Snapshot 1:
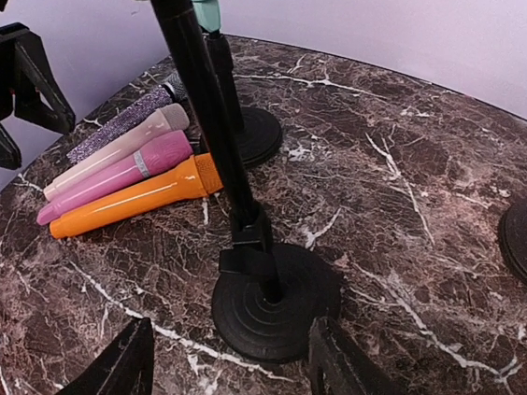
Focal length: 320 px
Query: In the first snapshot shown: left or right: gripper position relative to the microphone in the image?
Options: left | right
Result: right
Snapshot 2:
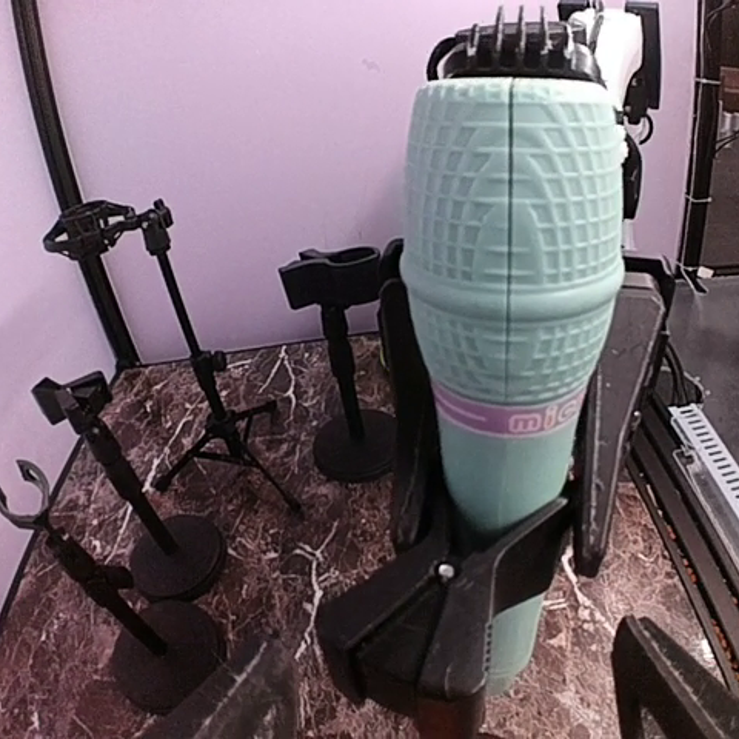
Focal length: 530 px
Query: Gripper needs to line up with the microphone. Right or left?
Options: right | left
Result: right
